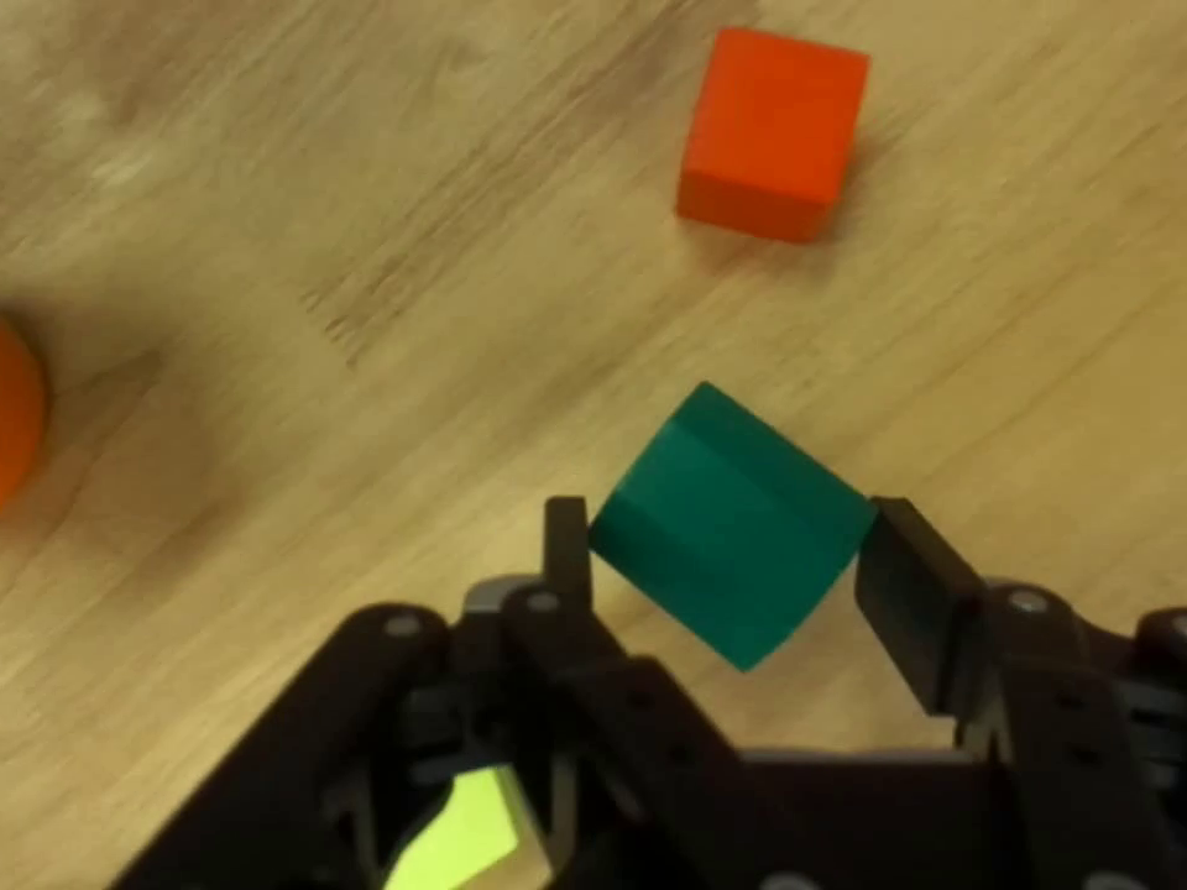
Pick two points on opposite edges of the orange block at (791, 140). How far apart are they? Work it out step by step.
Physical span ≈ 3.3 cm
Edge pixels: (692, 119), (852, 154)
Span in the image = sqrt((852 - 692)^2 + (154 - 119)^2) = 164 px
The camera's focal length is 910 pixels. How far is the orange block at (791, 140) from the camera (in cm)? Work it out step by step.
Distance = focal length * physical span / span in the image = 910 * 3.3 / 164 = 18.3 cm
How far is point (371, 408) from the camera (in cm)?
21.7
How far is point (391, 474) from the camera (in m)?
0.216
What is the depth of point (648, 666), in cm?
10.2
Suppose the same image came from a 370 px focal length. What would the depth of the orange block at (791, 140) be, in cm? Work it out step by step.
Distance = focal length * physical span / span in the image = 370 * 3.3 / 164 = 7.4 cm
